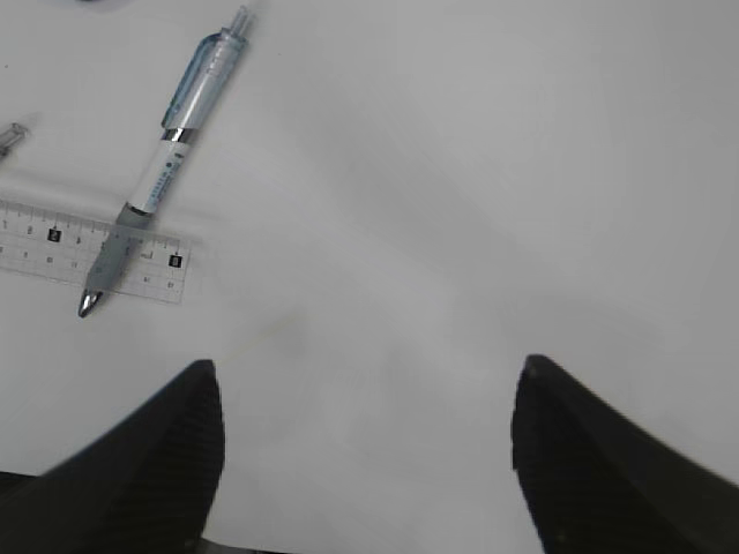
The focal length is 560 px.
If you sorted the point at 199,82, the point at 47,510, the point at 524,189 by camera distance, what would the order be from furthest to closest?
1. the point at 524,189
2. the point at 199,82
3. the point at 47,510

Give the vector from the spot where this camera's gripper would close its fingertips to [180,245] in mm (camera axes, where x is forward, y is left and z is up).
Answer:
(122, 80, 30)

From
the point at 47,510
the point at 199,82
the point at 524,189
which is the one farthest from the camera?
the point at 524,189

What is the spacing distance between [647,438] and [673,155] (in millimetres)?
210

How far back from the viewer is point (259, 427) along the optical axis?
273mm

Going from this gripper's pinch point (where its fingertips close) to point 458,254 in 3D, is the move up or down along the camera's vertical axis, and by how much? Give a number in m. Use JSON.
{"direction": "up", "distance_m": 0.026}

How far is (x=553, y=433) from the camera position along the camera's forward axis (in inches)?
3.84

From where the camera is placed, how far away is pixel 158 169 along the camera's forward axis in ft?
0.783

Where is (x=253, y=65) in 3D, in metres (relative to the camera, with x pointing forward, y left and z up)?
(0.243, 0.050, 0.081)

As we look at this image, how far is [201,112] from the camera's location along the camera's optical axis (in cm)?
23.8

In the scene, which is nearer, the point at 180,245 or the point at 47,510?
the point at 47,510

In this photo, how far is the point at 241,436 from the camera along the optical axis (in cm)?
27.4

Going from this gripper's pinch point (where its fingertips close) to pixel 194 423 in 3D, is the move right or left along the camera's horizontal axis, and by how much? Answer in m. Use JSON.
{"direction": "left", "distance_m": 0.030}

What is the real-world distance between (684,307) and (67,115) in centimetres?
29.2

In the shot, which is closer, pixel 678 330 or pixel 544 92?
pixel 544 92

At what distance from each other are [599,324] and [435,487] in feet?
0.372

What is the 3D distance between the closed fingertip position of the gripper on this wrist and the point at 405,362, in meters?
0.153

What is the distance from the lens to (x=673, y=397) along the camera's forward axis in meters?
0.280

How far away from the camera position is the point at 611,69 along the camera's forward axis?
0.250 metres

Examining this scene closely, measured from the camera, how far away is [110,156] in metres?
0.247

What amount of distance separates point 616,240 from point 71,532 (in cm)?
25.2

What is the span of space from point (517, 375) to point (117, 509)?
23.0 centimetres

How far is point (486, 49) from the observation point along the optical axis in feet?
0.808

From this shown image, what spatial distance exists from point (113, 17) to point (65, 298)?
12.3cm

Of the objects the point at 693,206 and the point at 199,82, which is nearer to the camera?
the point at 199,82

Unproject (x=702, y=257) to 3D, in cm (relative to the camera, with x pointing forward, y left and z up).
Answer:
(26.8, -15.5, -0.1)

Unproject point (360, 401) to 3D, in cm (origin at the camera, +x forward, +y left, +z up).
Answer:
(27.3, 0.5, -7.0)
